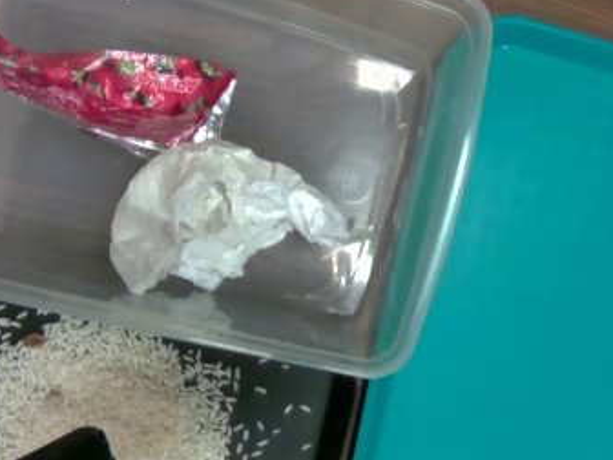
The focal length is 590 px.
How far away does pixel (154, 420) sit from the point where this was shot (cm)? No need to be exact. 37 cm
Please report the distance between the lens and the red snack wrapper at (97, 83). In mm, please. 338 mm
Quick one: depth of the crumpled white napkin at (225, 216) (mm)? 340 mm
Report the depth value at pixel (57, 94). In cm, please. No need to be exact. 33 cm
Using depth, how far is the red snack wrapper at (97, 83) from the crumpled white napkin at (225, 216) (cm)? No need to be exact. 10 cm
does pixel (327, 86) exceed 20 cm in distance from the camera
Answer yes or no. yes
